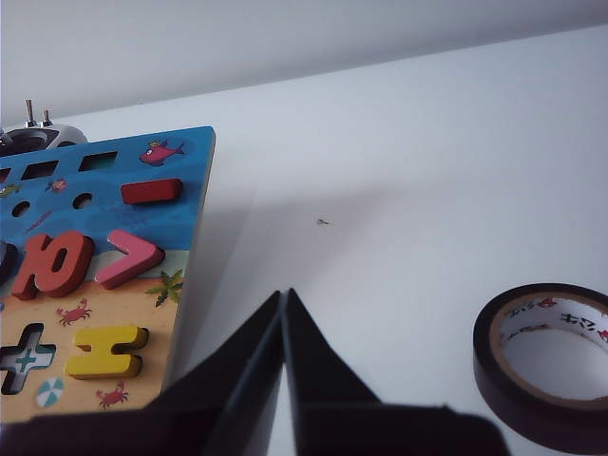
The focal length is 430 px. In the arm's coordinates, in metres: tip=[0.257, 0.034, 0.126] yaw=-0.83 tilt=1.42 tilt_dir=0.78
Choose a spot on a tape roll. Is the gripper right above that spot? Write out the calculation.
Tape roll: pixel (546, 365)
Where the gripper would land: (320, 427)
Gap right in the picture: about 0.093 m
Gap up in the picture: about 0.014 m
Picture right, in the arm's axes = (cos(yaw), sin(yaw)) = (cos(-0.83), sin(-0.83)) = (0.675, -0.738)
Picture up, in the arm's axes = (-sin(yaw), cos(yaw)) = (0.738, 0.675)
Move = gap right * picture right + gap up * picture up = 0.093 * (0.675, -0.738) + 0.014 * (0.738, 0.675) = (0.073, -0.059) m
New position = tip + move = (0.257, 0.034) + (0.073, -0.059) = (0.330, -0.025) m
Distance to move = sqrt(0.073^2 + (-0.059)^2) = 0.094 m
Lined up (within 0.02 m)? 0.094 >= 0.02, so no
